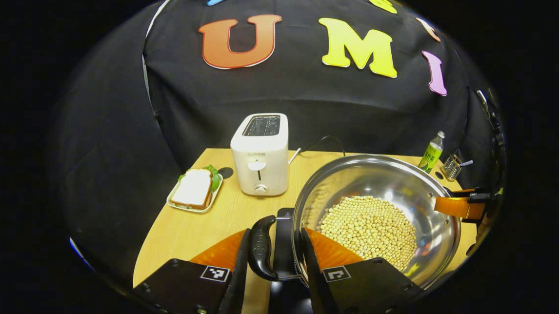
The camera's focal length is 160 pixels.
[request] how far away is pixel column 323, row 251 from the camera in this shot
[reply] 91 mm.
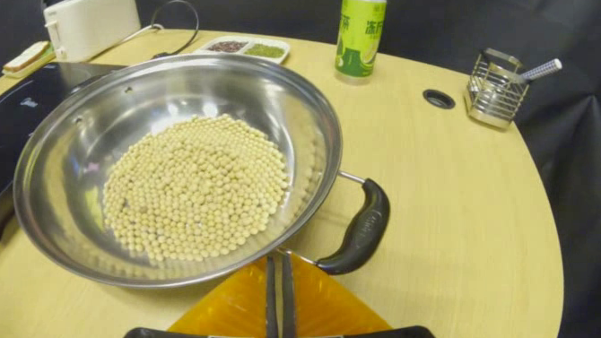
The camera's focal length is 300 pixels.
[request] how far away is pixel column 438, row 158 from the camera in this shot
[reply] 310 mm.
